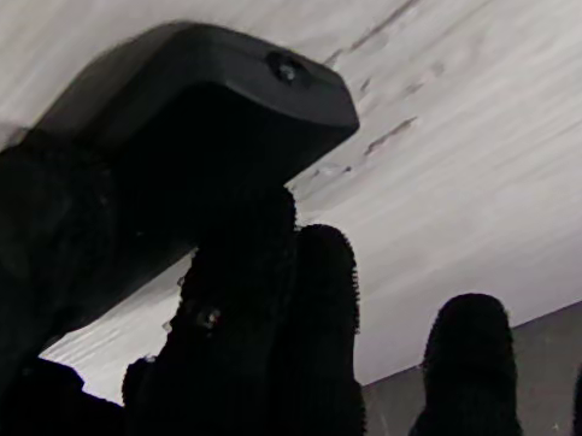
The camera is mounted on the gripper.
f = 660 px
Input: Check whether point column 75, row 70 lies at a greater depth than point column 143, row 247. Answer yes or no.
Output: No
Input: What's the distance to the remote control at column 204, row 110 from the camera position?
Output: Approx. 94 millimeters
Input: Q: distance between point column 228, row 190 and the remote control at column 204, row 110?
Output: Approx. 20 millimeters
